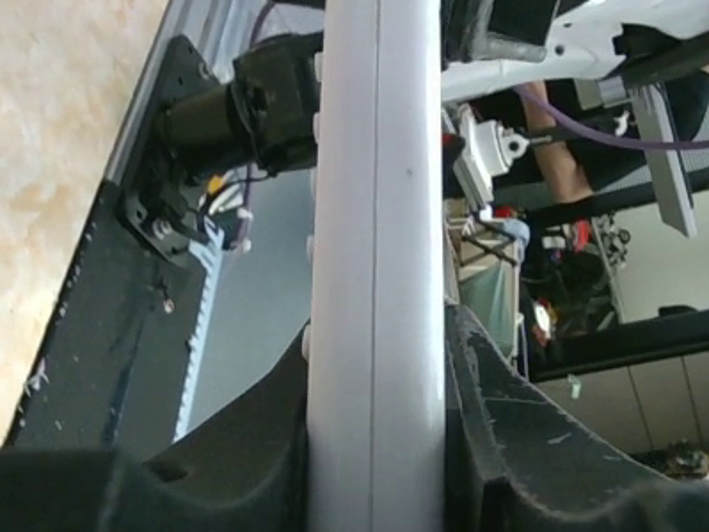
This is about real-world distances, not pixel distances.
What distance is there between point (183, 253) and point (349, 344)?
0.482 meters

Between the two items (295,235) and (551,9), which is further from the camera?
(295,235)

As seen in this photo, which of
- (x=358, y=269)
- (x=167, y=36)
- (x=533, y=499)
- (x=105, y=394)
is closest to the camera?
(x=533, y=499)

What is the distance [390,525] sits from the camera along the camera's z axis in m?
0.085

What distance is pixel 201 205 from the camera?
58.4 centimetres

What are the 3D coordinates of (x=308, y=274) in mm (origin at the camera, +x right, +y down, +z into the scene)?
(-45, 8, 767)

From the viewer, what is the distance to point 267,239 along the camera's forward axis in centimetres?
70.5

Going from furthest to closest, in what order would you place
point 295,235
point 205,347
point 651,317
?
point 651,317 → point 295,235 → point 205,347

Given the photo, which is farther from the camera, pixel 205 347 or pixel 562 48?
pixel 205 347

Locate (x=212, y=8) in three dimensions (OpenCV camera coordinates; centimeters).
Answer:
(-13.0, -23.7, 69.9)

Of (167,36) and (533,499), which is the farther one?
(167,36)

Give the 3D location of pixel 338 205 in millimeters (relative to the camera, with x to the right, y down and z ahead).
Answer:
(-2, -8, 100)

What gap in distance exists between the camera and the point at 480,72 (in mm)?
507

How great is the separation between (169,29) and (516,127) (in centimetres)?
105.0

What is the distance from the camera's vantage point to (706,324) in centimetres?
414.9

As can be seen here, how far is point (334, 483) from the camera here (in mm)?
87

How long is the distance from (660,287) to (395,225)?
5081 millimetres

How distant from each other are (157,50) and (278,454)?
56.5cm

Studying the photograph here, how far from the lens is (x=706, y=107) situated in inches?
40.27

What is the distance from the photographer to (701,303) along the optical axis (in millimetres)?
4548

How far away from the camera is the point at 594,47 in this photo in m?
0.496

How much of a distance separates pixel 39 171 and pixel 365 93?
1.297 ft

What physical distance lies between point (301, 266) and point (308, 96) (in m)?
0.280
